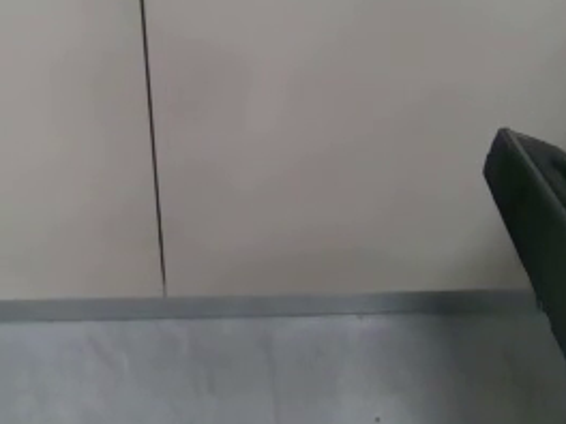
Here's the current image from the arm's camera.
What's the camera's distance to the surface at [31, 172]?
63.4 cm from the camera.
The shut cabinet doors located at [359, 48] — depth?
Roughly 58.4 cm from the viewpoint.
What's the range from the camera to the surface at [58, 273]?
About 74.8 cm from the camera.
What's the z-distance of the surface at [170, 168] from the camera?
Around 65.4 cm.
